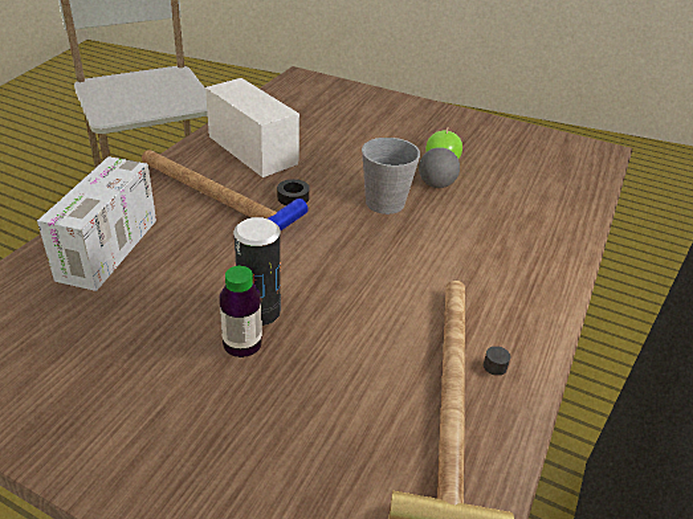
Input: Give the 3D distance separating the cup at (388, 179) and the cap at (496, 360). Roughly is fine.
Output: About 33 centimeters
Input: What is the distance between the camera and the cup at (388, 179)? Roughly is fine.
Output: About 96 centimeters
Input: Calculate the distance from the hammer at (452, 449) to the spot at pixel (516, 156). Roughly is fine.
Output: About 67 centimeters
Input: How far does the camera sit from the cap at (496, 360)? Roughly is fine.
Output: About 75 centimeters
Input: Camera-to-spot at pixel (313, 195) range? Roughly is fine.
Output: About 104 centimeters
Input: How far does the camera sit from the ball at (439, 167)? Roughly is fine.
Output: About 103 centimeters
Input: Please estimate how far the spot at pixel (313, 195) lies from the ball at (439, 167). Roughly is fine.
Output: About 21 centimeters
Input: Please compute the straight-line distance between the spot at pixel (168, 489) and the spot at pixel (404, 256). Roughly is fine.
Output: About 46 centimeters
